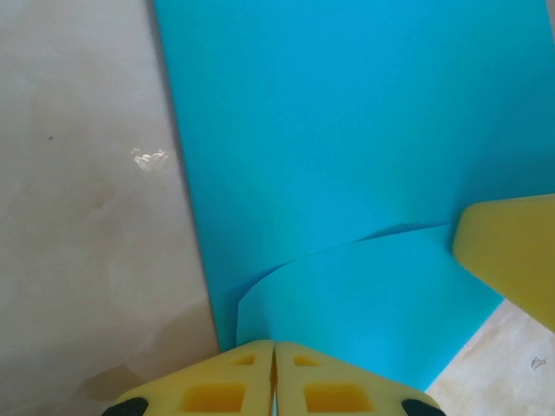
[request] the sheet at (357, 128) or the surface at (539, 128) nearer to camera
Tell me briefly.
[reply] Should be the sheet at (357, 128).
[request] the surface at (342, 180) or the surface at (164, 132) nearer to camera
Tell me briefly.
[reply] Should be the surface at (164, 132).
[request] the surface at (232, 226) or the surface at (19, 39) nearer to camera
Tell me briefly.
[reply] Should be the surface at (19, 39).
